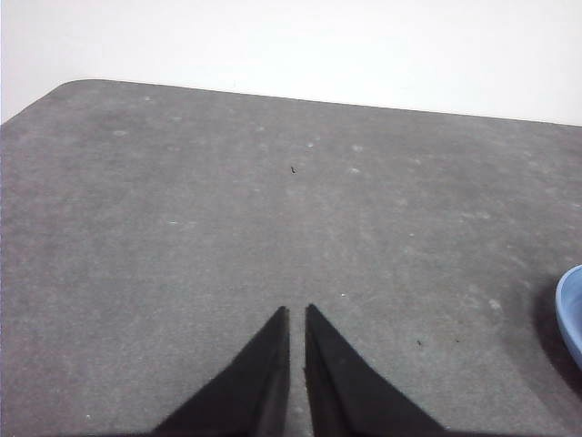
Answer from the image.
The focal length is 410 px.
Along the camera's viewing axis, the point at <185, 45> is 0.658 m out.
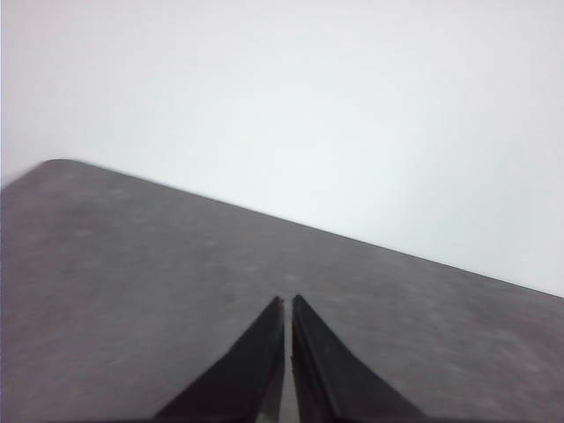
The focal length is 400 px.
Along the camera's viewing axis, the point at <498, 228> is 0.841 m out.
